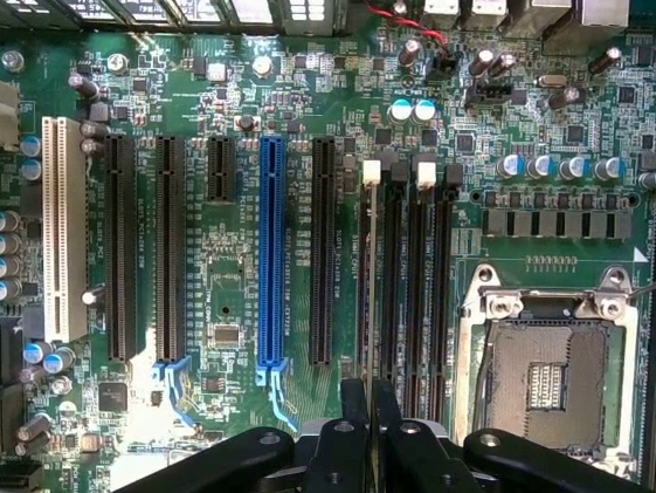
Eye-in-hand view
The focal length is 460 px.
Prompt: Work out how far the point at (52,144) is from the camera's viewpoint.
(A) 17.2 centimeters
(B) 25.3 centimeters
(C) 7.9 centimeters
(D) 11.7 centimeters
Response: A

Prompt: Work out how far the open processor socket at (543,378) is from the camera's viewpoint.
(A) 9.5 centimeters
(B) 19.0 centimeters
Response: B

Prompt: Work out how far the point at (496,375) is from the camera's viewpoint.
(A) 32.4 centimeters
(B) 19.0 centimeters
Response: B

Prompt: Work out how far the point at (186,186) is from the camera's viewpoint.
(A) 18.7 centimeters
(B) 34.3 centimeters
(C) 10.2 centimeters
(D) 63.0 centimeters
Response: A

Prompt: Work out how far the point at (46,40) is from the camera's viewpoint.
(A) 18.5 centimeters
(B) 12.5 centimeters
(C) 8.5 centimeters
(D) 27.3 centimeters
Response: A

Prompt: Work out how far the point at (273,105) is from the camera's viewpoint.
(A) 18.7 centimeters
(B) 4.4 centimeters
(C) 9.1 centimeters
Response: A

Prompt: Depth to the point at (499,240), please.
(A) 18.9 centimeters
(B) 4.1 centimeters
(C) 1.9 centimeters
(D) 8.8 centimeters
Response: A

Prompt: Where along the depth axis is the point at (275,301), counting from the camera?
(A) 8.6 centimeters
(B) 37.8 centimeters
(C) 18.0 centimeters
Response: C

